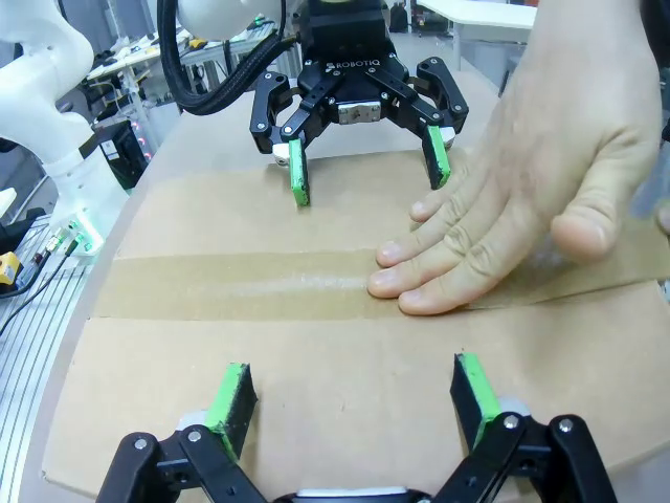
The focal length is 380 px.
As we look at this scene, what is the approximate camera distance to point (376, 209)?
0.769ft

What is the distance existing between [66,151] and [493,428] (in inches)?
26.22

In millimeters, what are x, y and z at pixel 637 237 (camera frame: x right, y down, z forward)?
(198, -15, 193)

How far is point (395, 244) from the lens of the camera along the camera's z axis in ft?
0.648

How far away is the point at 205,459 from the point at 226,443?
0.035 ft

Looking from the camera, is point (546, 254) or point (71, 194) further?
point (71, 194)

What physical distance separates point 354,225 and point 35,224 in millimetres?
941

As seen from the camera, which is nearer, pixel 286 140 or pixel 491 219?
pixel 491 219

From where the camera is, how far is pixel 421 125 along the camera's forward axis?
0.243m

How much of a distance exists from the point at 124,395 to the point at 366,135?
1.514 feet

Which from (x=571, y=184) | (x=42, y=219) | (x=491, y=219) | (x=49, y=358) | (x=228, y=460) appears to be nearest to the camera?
(x=228, y=460)

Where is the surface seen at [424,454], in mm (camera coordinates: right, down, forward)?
(32, 70, 122)

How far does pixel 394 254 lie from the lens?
195 mm

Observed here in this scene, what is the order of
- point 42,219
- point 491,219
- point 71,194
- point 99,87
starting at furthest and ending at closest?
point 99,87
point 42,219
point 71,194
point 491,219

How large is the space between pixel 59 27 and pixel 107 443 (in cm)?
67.3

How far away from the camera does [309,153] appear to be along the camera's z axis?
1.624ft

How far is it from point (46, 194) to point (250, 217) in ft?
10.599

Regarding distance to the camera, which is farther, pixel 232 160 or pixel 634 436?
pixel 232 160

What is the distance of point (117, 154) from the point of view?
1.646 m

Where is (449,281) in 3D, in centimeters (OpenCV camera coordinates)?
(5.1, 1.0, 16.5)

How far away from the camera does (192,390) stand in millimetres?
149

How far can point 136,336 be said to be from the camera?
171mm

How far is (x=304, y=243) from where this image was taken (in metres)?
0.214
